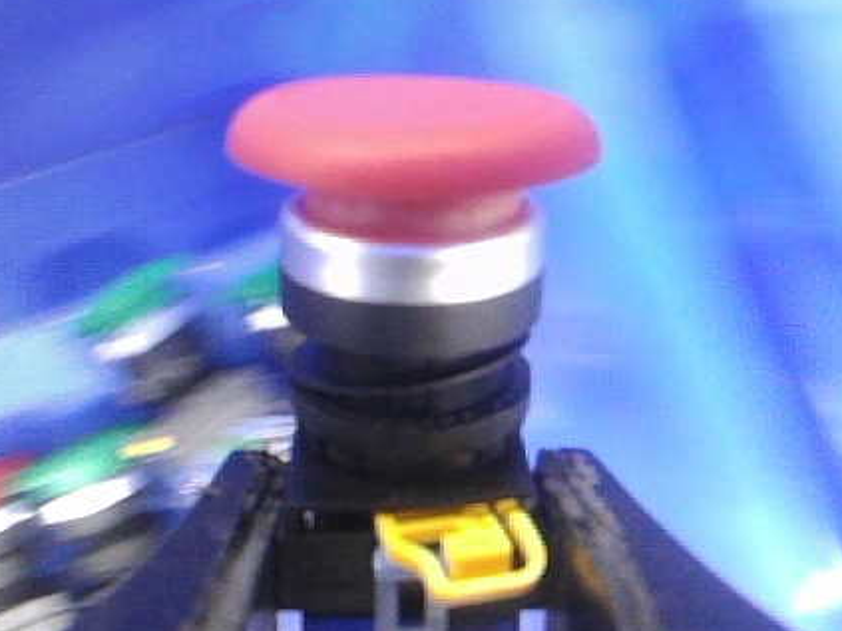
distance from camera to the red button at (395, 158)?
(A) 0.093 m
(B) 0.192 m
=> (A)
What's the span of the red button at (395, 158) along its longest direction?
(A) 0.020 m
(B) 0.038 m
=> (B)
